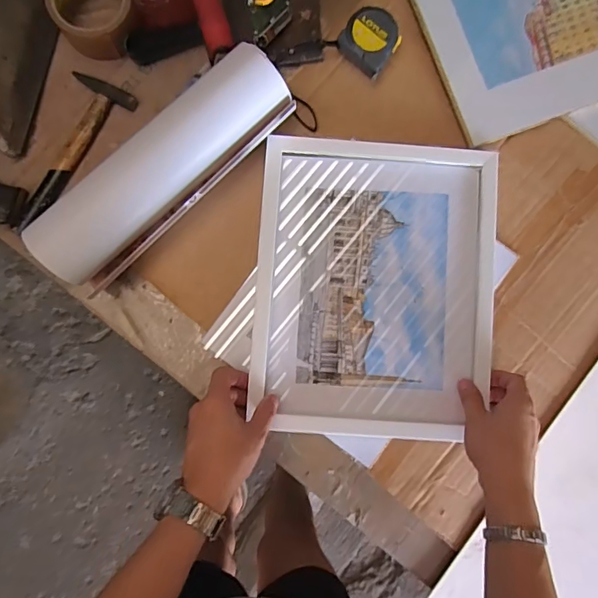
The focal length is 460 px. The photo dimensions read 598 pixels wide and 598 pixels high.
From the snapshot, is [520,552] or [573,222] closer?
[520,552]

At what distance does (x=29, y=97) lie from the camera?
21.56 inches

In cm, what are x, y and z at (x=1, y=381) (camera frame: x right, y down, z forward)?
(-80.1, 22.2, 128.4)

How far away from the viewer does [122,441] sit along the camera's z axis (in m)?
1.307

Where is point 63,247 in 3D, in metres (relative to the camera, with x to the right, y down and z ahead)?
(-0.245, -0.054, 0.489)

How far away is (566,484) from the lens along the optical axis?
1.769 feet

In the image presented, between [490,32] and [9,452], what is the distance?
4.824 ft

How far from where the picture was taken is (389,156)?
521 millimetres

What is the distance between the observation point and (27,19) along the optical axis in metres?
0.546

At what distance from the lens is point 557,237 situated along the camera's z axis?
53.7cm

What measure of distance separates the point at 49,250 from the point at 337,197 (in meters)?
0.308

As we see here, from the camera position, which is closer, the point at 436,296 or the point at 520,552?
the point at 520,552

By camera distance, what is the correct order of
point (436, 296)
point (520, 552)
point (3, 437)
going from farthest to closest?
1. point (3, 437)
2. point (436, 296)
3. point (520, 552)

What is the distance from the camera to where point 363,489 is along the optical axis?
0.541 m

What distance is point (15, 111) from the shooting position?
54.5 cm

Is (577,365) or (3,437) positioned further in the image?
(3,437)

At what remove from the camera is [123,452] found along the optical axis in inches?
51.36

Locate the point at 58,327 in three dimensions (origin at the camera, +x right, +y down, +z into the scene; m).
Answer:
(-0.663, 0.076, 1.304)

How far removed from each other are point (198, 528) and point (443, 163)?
44.4 centimetres

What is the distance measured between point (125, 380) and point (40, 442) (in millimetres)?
282

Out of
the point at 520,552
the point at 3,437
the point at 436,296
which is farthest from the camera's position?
the point at 3,437

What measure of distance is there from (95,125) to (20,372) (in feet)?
3.265

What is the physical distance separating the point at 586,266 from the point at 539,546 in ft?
1.045
